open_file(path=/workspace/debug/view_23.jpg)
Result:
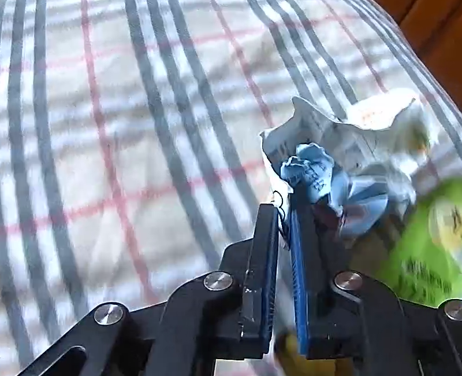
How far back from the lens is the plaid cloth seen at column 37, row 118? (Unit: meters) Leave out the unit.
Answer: 0.134
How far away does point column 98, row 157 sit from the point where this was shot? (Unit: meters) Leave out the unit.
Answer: 0.135
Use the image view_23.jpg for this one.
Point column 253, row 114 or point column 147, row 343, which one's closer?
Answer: point column 147, row 343
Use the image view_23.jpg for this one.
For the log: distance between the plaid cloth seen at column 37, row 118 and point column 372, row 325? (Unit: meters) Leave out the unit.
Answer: 0.141
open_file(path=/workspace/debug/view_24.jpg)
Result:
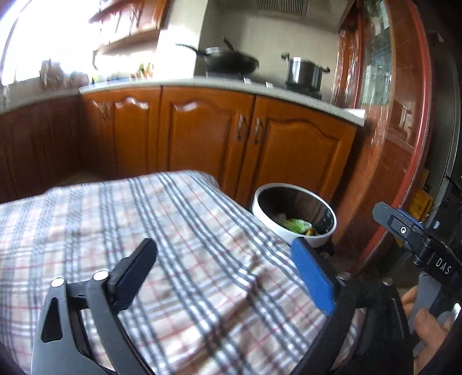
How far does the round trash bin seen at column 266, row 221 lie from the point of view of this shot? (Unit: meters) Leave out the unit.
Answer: 0.323
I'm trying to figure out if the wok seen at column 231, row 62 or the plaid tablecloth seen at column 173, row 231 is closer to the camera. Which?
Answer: plaid tablecloth
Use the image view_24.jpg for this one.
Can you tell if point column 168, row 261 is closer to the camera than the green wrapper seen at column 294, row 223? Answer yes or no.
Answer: Yes.
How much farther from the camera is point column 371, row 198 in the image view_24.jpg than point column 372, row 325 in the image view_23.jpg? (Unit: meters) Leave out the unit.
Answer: 0.445
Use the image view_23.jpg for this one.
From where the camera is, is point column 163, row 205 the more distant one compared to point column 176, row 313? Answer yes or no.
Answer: Yes.
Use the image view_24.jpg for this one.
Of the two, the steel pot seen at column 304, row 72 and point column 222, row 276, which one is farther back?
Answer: steel pot seen at column 304, row 72
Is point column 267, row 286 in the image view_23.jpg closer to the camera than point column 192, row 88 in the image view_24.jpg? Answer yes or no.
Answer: Yes.
